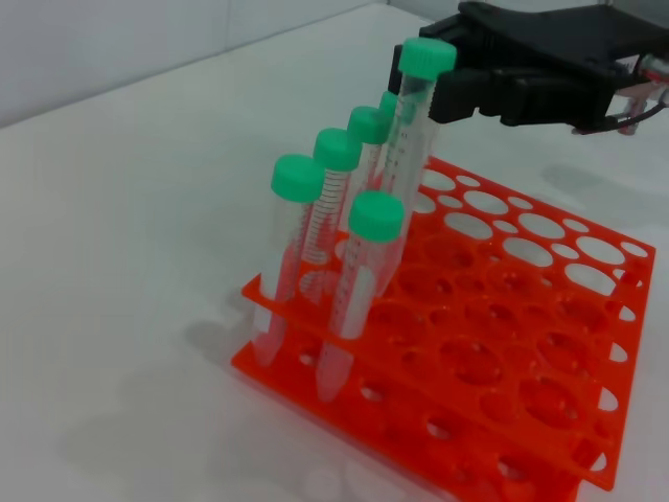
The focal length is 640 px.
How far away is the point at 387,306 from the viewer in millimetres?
298

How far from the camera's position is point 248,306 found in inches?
13.85

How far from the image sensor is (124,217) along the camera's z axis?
1.286 ft

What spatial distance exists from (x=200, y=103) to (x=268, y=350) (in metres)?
0.305

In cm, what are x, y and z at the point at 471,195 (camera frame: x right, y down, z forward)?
(10.2, -4.2, 45.0)

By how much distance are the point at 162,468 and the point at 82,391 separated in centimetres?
5.3

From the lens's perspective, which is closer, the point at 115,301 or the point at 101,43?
the point at 115,301

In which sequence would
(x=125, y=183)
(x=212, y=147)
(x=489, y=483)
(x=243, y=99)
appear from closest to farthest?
(x=489, y=483) < (x=125, y=183) < (x=212, y=147) < (x=243, y=99)

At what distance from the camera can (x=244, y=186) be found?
44.9 centimetres

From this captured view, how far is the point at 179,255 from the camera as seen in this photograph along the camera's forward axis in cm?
37.4

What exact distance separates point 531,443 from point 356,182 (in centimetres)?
14.4

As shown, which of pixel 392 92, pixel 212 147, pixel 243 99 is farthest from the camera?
pixel 243 99

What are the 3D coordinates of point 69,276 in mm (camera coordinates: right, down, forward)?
(-137, 12, 341)

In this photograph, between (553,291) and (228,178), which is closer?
(553,291)

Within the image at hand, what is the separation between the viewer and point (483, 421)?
248mm

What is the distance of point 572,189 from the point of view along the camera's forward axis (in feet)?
1.837

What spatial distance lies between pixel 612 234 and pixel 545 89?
156mm

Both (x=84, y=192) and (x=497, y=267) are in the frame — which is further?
(x=84, y=192)

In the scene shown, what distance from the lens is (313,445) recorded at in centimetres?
28.9

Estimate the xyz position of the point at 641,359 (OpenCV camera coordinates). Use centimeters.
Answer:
(19.0, 6.4, 39.0)

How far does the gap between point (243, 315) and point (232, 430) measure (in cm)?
7.5

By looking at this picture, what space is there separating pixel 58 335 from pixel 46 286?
0.036 meters

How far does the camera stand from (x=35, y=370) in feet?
0.949
